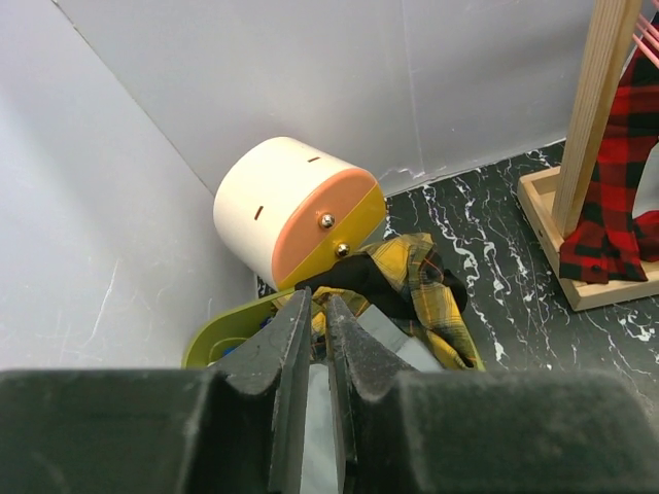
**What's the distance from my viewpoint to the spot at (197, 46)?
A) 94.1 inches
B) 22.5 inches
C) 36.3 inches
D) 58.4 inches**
B

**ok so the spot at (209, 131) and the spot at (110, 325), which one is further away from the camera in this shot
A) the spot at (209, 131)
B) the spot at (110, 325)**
A

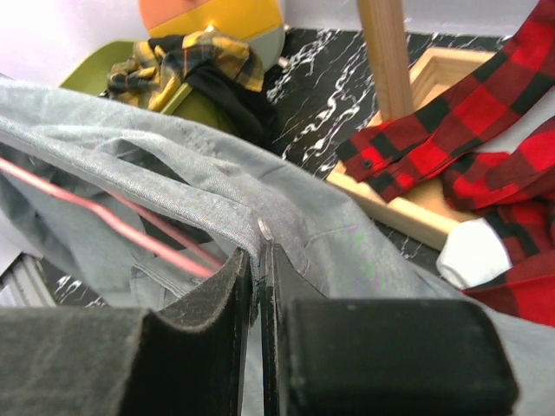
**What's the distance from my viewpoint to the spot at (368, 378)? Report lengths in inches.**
1.2 inches

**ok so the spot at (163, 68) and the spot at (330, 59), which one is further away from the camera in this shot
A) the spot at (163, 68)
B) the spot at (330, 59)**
B

